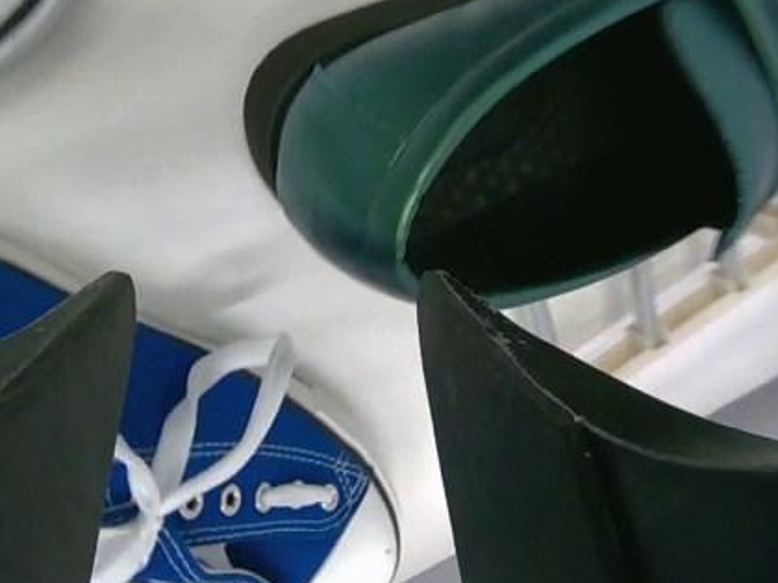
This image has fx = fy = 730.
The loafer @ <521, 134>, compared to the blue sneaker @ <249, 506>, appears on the right side in the image.
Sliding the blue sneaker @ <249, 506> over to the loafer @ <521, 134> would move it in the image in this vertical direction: up.
